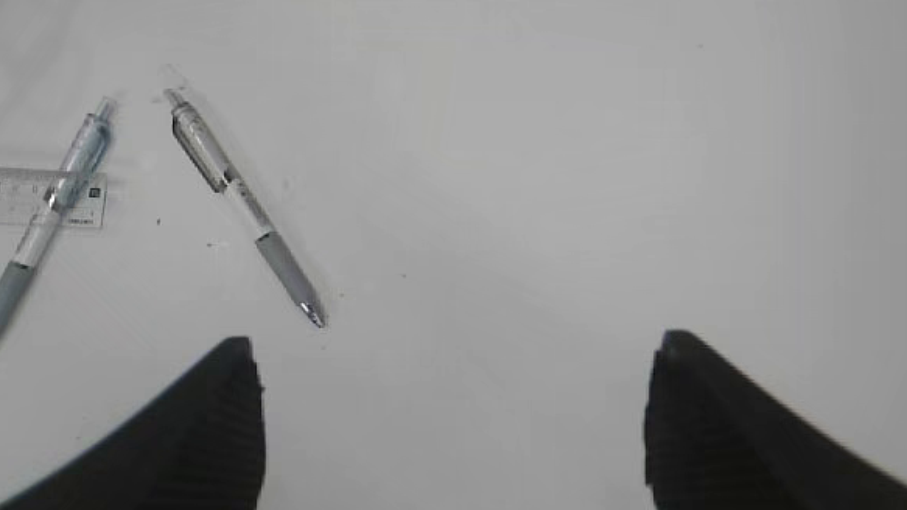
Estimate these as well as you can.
The blue-grey pen at (84, 156) is, relative to the gripper in this image, on the left.
Increasing the gripper's distance from the grey pen at (192, 131) requires a lateral move to the right.
